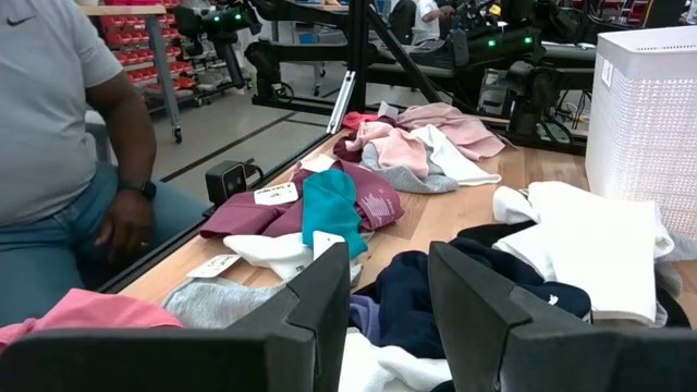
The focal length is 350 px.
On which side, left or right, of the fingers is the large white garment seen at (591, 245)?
Right
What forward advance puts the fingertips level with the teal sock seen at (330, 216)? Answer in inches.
Approximately 10.1 in
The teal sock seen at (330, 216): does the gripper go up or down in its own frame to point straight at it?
Down
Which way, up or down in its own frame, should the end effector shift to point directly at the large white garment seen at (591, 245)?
Down
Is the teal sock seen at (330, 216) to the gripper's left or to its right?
Left
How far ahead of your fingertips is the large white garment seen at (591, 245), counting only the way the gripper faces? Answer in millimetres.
Approximately 186 mm
